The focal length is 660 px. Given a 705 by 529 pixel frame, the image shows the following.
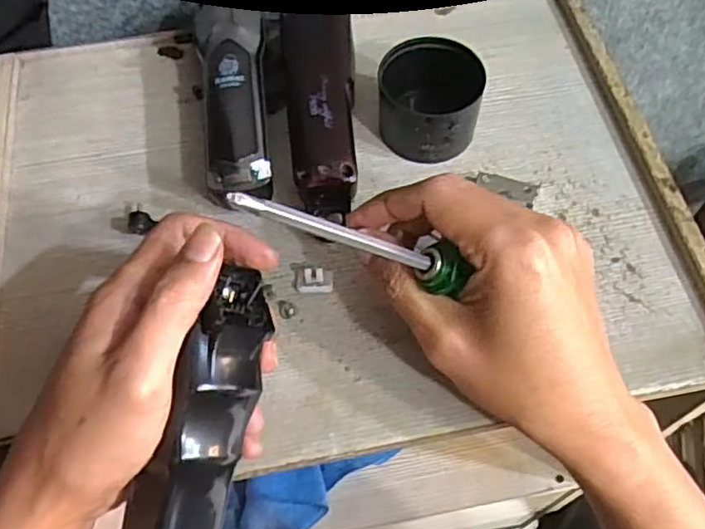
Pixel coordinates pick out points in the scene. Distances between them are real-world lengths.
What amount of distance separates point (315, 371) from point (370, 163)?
13.5cm

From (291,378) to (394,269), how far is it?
8.5cm

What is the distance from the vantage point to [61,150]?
41.5cm

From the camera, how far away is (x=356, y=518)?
1.845ft

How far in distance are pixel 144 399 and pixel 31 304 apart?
0.150 metres

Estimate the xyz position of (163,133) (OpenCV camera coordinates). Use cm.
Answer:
(-11.8, -8.2, 41.5)

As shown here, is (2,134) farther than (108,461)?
Yes

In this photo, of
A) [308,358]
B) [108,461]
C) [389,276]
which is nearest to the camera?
[108,461]

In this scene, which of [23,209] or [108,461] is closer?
[108,461]

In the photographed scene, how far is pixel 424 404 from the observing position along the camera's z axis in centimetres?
33.1

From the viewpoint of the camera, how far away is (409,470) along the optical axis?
578 mm

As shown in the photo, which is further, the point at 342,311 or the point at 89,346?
the point at 342,311

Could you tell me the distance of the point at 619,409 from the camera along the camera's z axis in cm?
28.2

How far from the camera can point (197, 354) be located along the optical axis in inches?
10.94

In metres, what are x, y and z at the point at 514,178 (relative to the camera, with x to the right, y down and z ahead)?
(0.098, -0.052, 0.396)

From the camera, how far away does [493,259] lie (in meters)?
0.265

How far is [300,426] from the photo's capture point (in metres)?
0.327

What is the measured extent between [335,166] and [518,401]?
16.0 centimetres

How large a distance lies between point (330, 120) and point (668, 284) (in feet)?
0.680

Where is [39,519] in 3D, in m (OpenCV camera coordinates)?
(-0.121, 0.098, 0.258)

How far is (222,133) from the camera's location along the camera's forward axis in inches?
14.78

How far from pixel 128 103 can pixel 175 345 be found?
226mm

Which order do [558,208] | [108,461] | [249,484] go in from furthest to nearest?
[249,484] > [558,208] > [108,461]
